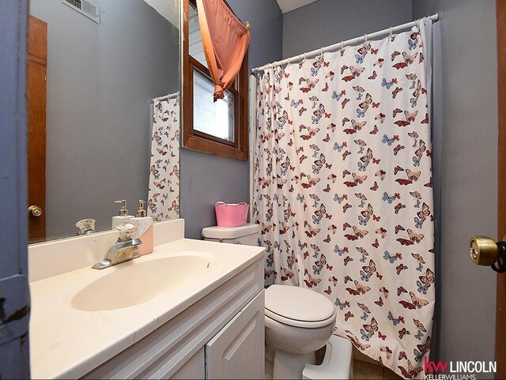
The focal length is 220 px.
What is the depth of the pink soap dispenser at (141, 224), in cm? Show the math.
Edge pixels: (139, 200), (150, 253)
Physical span ≈ 19.5 cm
Span in the image = sqrt((150 - 139)^2 + (253 - 200)^2) = 54 px
Distance from the camera = focal length * physical span / span in the image = 220 * 19.5 / 54 = 79.4 cm
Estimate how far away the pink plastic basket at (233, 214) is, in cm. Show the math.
Edge pixels: (215, 214), (248, 214)
Physical span ≈ 18.5 cm
Span in the image = 248 - 215 = 33 px
Distance from the camera = focal length * physical span / span in the image = 220 * 18.5 / 33 = 123.3 cm
